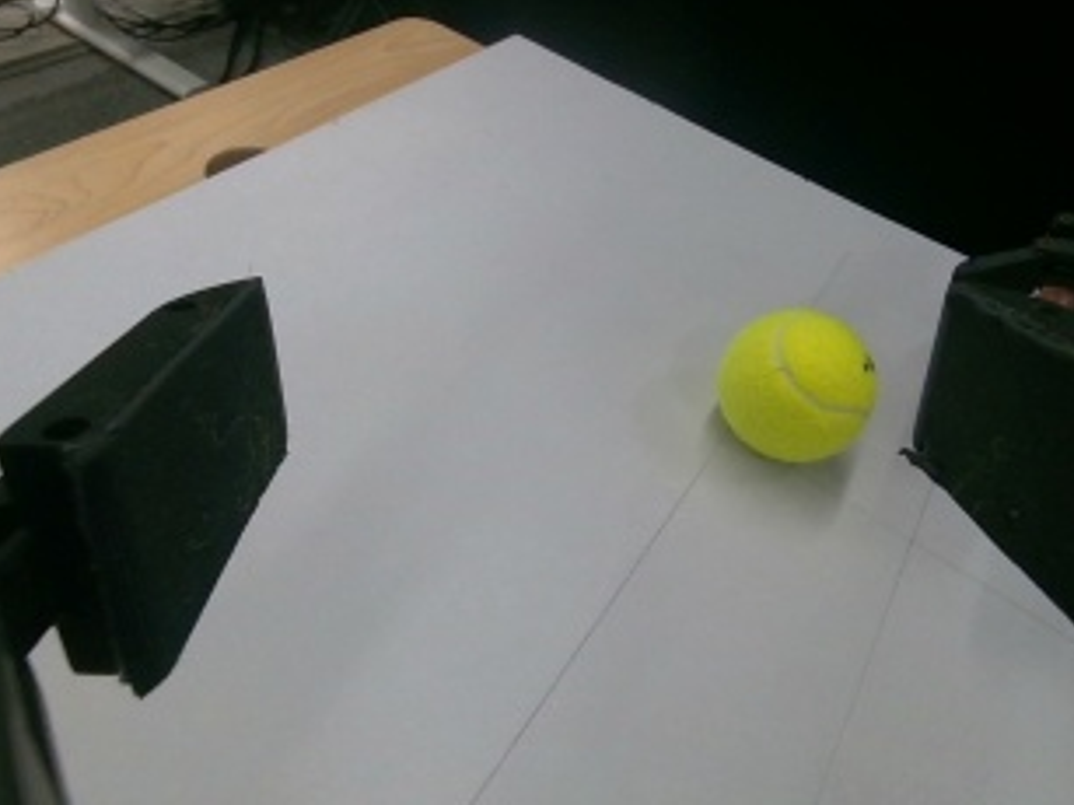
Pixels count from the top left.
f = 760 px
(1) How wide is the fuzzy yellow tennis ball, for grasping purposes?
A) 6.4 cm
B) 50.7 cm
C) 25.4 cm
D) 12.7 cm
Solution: A
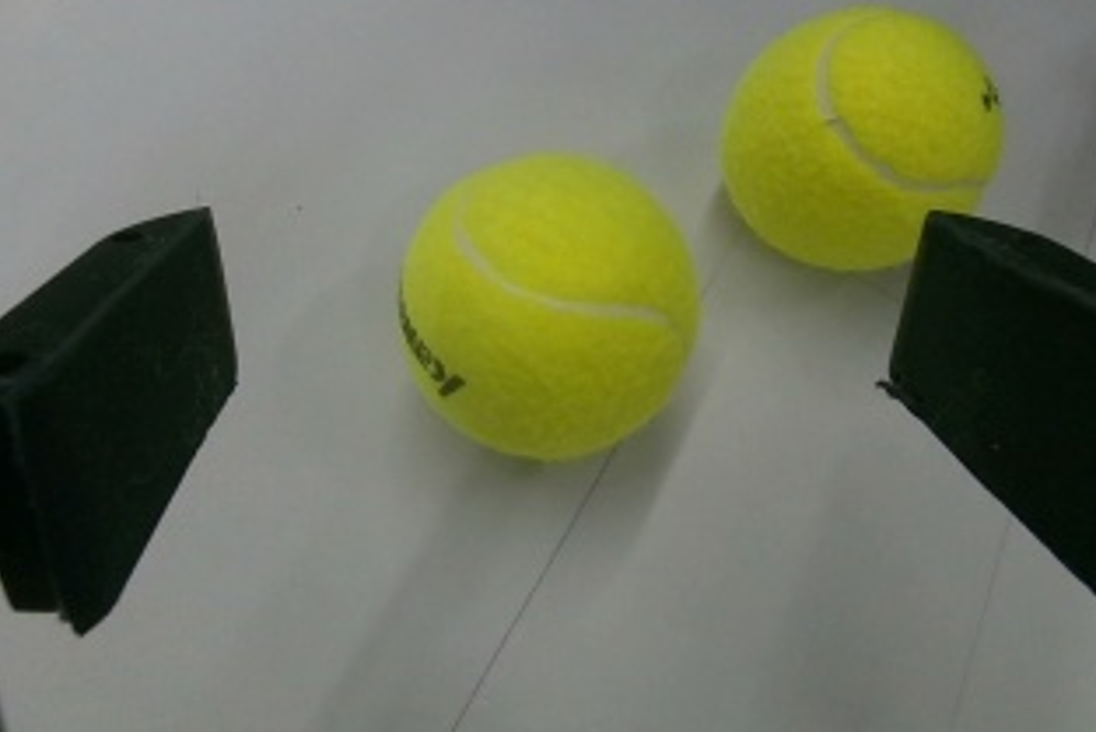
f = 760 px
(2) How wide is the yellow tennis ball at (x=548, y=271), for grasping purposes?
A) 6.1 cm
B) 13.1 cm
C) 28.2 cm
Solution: A
